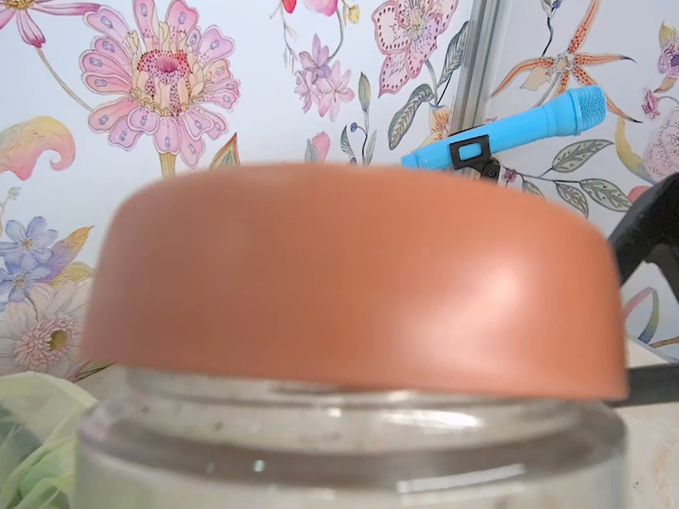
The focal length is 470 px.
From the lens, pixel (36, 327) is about 19.0 inches away.
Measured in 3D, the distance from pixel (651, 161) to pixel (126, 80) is 24.7 inches.
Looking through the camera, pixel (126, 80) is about 17.7 inches away.
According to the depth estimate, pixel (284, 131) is 23.1 inches from the camera.
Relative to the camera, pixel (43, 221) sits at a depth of 17.6 inches.
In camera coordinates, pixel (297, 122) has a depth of 23.4 inches.
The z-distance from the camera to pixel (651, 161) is 24.3 inches.
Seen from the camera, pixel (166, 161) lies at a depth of 19.8 inches.
